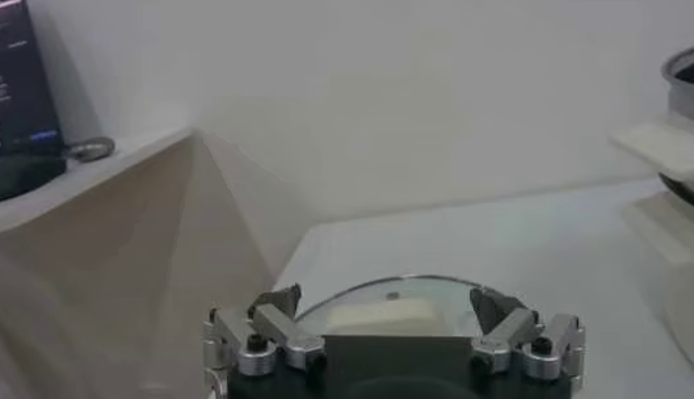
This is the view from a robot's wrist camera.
the spot at <68, 215> camera range:
0.857 m.
the spot at <680, 303> observed depth:
0.315 m.
point-to-point distance the spot at <339, 105>–the spot at <589, 130>:
0.371 m.
direct distance the spot at <680, 303>–the spot at <509, 100>:
0.370 m.
depth of the spot at <589, 130>:
0.600 m.
the spot at <369, 253>–the spot at <68, 215> distance:
0.624 m.
the spot at <67, 292> depth estimate:
0.936 m.
